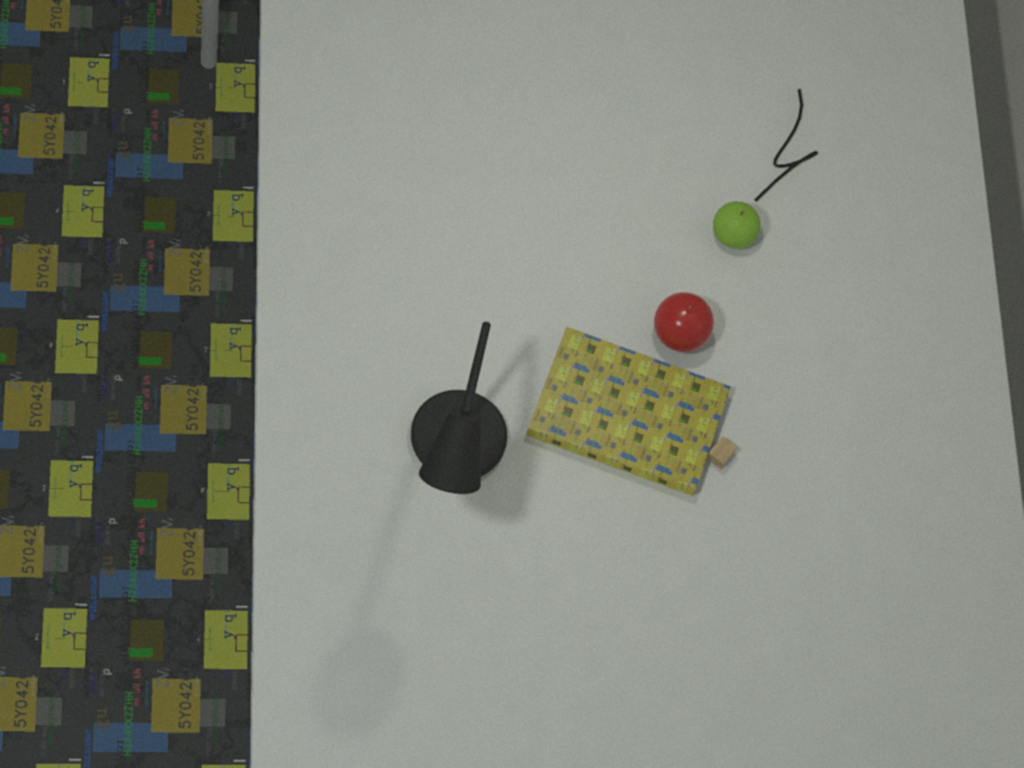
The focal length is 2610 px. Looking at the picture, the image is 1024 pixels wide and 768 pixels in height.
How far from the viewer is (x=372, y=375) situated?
3.555 m

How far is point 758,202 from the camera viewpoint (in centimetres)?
373.9

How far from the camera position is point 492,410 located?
3535mm

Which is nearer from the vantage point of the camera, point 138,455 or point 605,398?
point 605,398

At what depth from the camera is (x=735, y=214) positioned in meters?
3.655

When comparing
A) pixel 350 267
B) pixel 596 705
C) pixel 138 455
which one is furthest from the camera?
pixel 138 455

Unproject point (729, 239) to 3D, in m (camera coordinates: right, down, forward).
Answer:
(0.305, -0.202, 3.661)

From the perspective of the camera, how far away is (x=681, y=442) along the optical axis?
354.2 centimetres

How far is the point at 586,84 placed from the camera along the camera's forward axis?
12.422ft

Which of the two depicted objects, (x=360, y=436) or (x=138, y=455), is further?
(x=138, y=455)

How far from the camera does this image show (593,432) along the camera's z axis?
3532 millimetres

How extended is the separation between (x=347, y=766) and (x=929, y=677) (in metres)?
0.783

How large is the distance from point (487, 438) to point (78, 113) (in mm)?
1401

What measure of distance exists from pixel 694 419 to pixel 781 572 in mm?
239

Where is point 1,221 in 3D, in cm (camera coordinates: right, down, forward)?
(-87.4, -27.8, 447.8)

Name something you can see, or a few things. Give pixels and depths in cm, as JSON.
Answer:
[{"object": "block", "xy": [721, 452], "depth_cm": 354.7}]

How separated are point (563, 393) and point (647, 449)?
0.137 metres

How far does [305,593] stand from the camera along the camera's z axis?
3.414 m
